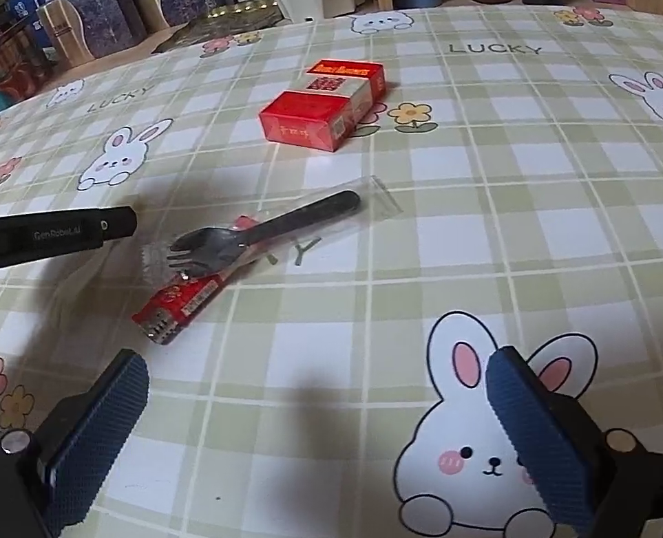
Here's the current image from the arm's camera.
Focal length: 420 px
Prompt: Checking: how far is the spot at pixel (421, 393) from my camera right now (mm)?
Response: 159 millimetres

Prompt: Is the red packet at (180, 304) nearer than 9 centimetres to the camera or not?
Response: no

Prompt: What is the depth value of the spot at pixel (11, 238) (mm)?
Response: 130 millimetres

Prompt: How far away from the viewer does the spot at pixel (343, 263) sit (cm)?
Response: 20.8 centimetres

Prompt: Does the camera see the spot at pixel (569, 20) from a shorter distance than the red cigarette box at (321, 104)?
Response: no

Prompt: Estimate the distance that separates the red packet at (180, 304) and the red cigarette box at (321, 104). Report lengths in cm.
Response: 15.9 centimetres

